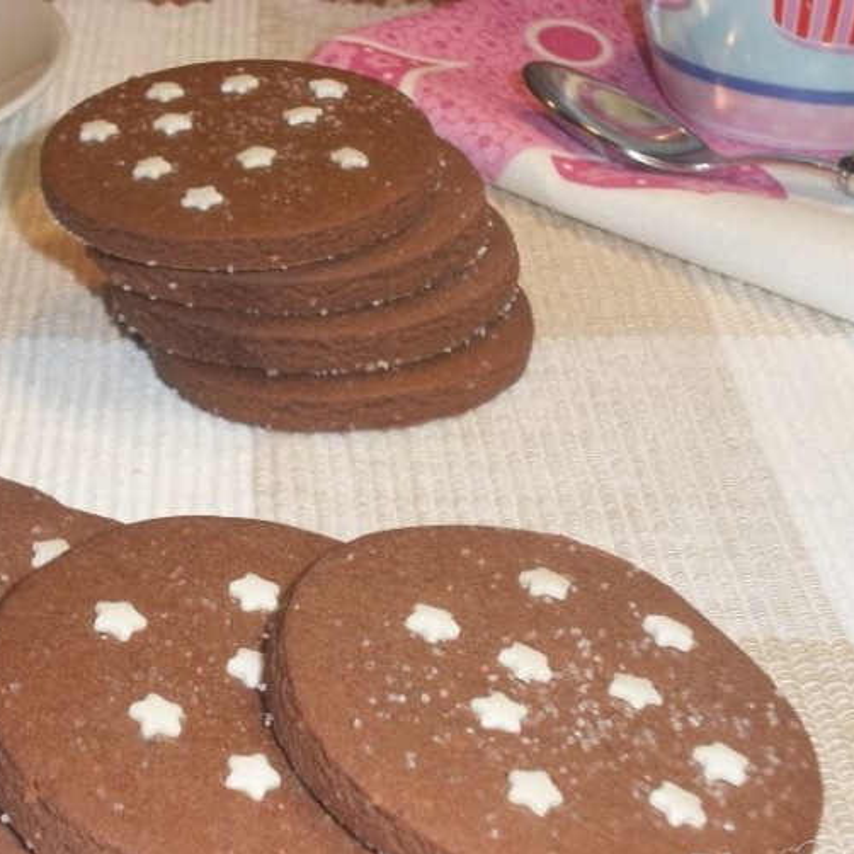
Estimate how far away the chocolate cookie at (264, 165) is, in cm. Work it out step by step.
Edge pixels: (40, 165), (437, 165)
True size ~ 6.5 cm
Size in the image = 437 - 40 = 397 px
Focal length ~ 1570 px
Depth = focal length * true size / size in the image = 1570 * 6.5 / 397 = 25.7 cm
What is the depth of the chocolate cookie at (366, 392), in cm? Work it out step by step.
Edge pixels: (158, 378), (533, 317)
True size ~ 6.1 cm
Size in the image = sqrt((533 - 158)**2 + (378 - 317)**2) = 380 px
Depth = focal length * true size / size in the image = 1570 * 6.1 / 380 = 25.2 cm
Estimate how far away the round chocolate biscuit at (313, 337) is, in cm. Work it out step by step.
Edge pixels: (128, 332), (518, 254)
True size ~ 6.3 cm
Size in the image = sqrt((518 - 128)**2 + (332 - 254)**2) = 398 px
Depth = focal length * true size / size in the image = 1570 * 6.3 / 398 = 24.9 cm
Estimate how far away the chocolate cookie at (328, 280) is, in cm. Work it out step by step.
Edge pixels: (108, 285), (475, 169)
True size ~ 6.0 cm
Size in the image = sqrt((475 - 108)**2 + (285 - 169)**2) = 385 px
Depth = focal length * true size / size in the image = 1570 * 6.0 / 385 = 24.5 cm
